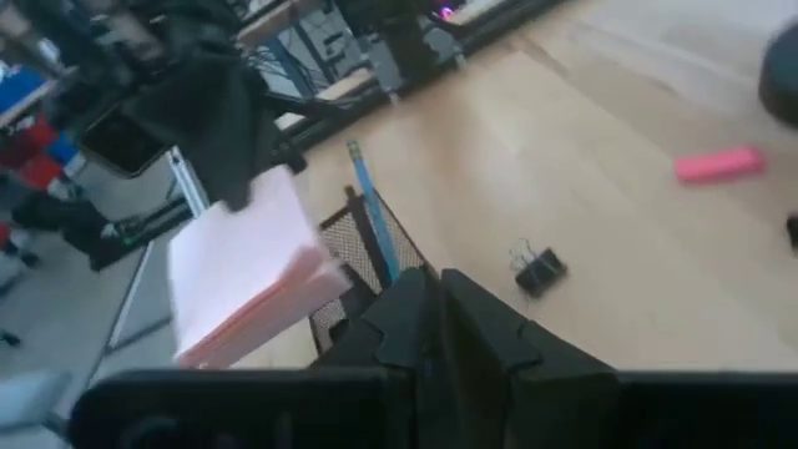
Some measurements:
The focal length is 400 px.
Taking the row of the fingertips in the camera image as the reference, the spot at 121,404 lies below it.
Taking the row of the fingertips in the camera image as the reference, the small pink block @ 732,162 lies above it.
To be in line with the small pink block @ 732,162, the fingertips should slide 22 centimeters to the right.
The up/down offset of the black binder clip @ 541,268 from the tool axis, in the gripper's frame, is 8 centimeters down.
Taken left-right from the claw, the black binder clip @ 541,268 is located 9 centimeters to the right.
